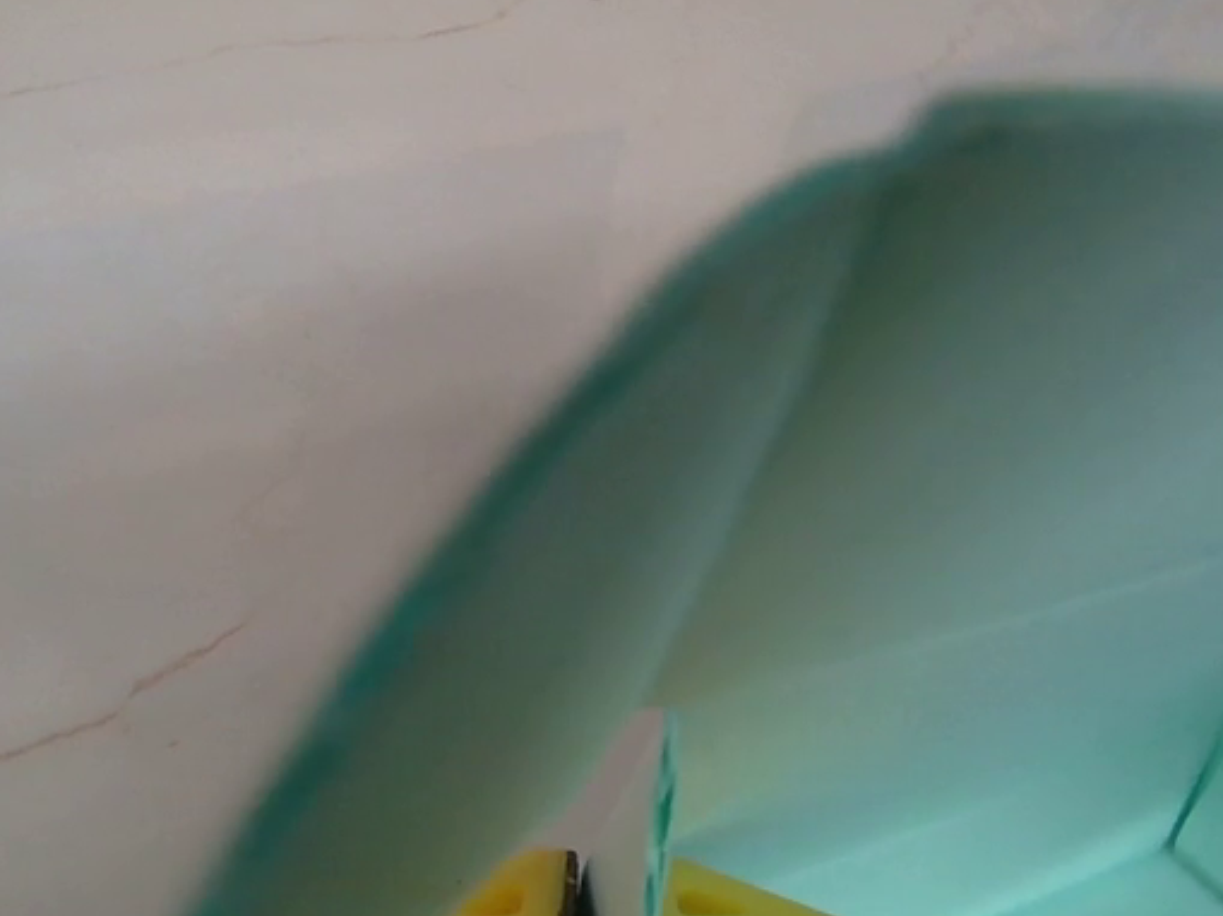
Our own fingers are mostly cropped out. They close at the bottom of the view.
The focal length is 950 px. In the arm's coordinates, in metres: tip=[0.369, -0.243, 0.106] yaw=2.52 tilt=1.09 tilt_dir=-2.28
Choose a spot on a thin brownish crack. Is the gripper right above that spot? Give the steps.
Thin brownish crack: at (162, 674)
Where the gripper would land: (603, 903)
Error right in the image ≈ -0.078 m
Error up in the image ≈ 0.067 m
Image right, in the arm's axes = (cos(yaw), sin(yaw)) = (cos(2.52), sin(2.52)) = (-0.813, 0.582)
Image up, in the arm's axes = (-sin(yaw), cos(yaw)) = (-0.582, -0.813)
Move = error right · image right + error up · image up = -0.078 · (-0.813, 0.582) + 0.067 · (-0.582, -0.813) = (0.024, -0.100) m
Goal = tip + move = (0.369, -0.243) + (0.024, -0.100) = (0.393, -0.343) m
Length of the move = √(0.024² + (-0.100)²) = 0.103 m
Lined up (within 0.02 m)? 0.103 ≥ 0.02, so no
